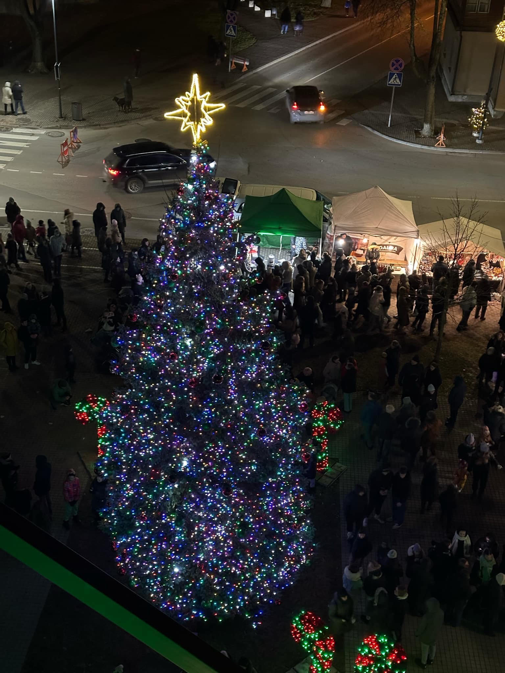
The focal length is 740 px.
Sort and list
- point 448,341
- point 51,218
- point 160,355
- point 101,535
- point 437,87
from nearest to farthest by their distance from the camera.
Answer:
point 160,355, point 101,535, point 448,341, point 51,218, point 437,87

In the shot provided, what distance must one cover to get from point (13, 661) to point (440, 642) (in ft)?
18.4

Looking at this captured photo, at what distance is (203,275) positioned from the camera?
8398mm

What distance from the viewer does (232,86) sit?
33844 mm

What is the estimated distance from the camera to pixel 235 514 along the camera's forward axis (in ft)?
30.1

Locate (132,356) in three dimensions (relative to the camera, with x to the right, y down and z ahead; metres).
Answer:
(-1.50, 0.24, 9.20)

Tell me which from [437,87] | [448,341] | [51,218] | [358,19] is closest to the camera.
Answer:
[448,341]

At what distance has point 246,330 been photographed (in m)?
8.73

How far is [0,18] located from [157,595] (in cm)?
3897

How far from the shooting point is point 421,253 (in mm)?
19078

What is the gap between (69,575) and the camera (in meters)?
1.85

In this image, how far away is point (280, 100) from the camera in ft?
107

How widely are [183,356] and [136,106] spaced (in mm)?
25405

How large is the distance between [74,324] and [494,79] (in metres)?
23.0

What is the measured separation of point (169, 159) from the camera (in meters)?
24.1

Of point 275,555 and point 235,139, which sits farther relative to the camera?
point 235,139

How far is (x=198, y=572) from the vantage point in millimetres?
9523

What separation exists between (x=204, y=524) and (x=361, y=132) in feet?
78.6

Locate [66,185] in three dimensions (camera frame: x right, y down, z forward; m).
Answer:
(-6.21, -5.07, 24.64)

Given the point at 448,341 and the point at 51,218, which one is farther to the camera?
the point at 51,218

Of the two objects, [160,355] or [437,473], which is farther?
[437,473]

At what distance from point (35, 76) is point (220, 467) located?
30.2 metres

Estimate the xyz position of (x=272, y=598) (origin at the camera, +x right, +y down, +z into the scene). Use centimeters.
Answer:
(27, 360, 1012)
